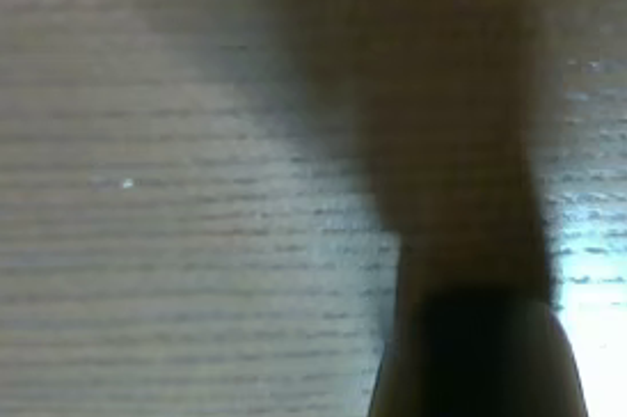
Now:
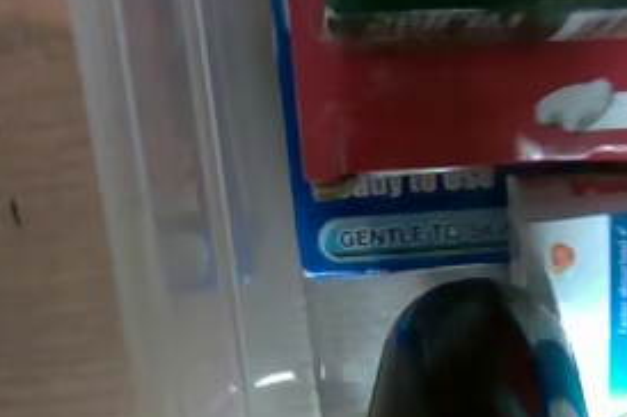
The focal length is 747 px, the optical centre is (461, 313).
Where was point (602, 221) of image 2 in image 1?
out of view
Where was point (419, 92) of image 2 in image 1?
out of view
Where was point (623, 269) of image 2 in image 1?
out of view
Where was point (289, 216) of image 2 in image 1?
out of view
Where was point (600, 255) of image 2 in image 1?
out of view
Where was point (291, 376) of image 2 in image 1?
out of view
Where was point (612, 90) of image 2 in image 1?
out of view
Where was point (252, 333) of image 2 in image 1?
out of view
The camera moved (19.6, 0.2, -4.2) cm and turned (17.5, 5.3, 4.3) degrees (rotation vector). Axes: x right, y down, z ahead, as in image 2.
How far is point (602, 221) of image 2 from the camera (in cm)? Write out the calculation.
Match in image 1: out of view, so can't triangulate
Depth ≈ 12.2 cm
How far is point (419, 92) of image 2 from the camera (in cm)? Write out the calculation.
Match in image 1: out of view, so can't triangulate
Depth ≈ 11.5 cm
